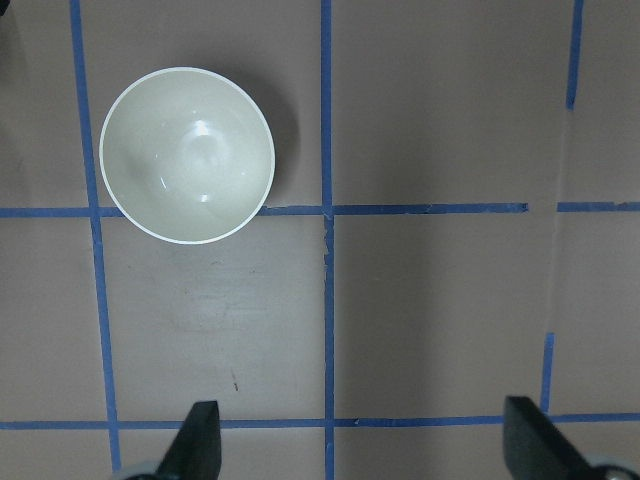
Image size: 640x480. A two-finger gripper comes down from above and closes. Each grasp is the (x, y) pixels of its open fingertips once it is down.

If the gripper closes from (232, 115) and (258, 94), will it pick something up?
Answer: Yes

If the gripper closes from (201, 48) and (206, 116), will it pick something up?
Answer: Yes

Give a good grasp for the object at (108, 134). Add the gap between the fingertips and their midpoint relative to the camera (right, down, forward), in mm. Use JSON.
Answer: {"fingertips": [[92, 119], [150, 154]], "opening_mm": 60, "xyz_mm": [-185, -96, 426]}

